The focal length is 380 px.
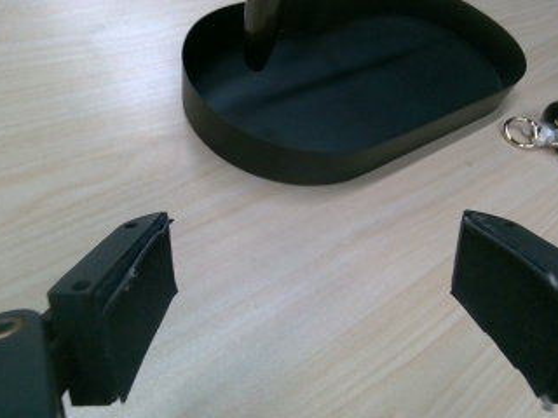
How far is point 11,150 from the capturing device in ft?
0.660

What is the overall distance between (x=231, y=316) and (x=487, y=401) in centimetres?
12.4

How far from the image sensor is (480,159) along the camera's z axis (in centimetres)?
27.0

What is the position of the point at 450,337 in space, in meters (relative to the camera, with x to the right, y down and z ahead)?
(0.085, 0.064, 0.187)

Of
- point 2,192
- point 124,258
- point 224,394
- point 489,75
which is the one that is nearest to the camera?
point 124,258

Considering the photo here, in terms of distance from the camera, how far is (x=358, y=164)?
8.76 inches

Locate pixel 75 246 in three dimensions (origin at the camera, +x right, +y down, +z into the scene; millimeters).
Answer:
(-96, 18, 178)

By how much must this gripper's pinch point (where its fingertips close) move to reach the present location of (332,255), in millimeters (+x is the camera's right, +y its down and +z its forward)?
(19, 17, 88)

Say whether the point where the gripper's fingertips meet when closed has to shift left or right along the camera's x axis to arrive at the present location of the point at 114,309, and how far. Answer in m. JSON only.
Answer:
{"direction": "left", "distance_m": 0.039}

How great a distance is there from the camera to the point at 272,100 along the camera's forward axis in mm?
263

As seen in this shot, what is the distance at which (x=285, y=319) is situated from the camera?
177 mm

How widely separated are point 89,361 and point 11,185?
165 mm

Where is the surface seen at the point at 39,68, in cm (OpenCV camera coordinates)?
(-15.3, -9.0, 24.0)

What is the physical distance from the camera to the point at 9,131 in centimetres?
20.8

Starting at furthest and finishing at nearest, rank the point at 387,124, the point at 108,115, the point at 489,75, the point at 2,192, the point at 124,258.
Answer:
the point at 489,75 → the point at 387,124 → the point at 108,115 → the point at 2,192 → the point at 124,258

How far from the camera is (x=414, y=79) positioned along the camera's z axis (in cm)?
31.1

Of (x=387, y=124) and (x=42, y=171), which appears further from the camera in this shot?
(x=387, y=124)

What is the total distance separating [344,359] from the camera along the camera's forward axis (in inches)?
6.74

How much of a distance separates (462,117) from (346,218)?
12.8 centimetres

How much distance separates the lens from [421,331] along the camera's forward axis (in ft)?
0.610

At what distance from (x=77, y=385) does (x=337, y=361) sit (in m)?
0.125

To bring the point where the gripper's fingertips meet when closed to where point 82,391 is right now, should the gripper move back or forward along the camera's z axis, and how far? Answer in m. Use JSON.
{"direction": "back", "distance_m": 0.045}

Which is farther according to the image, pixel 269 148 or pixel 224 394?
pixel 269 148

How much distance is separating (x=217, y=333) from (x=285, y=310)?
0.109 ft

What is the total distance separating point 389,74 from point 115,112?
8.34 inches

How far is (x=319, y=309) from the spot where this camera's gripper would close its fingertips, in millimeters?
81

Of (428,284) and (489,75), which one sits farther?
(489,75)
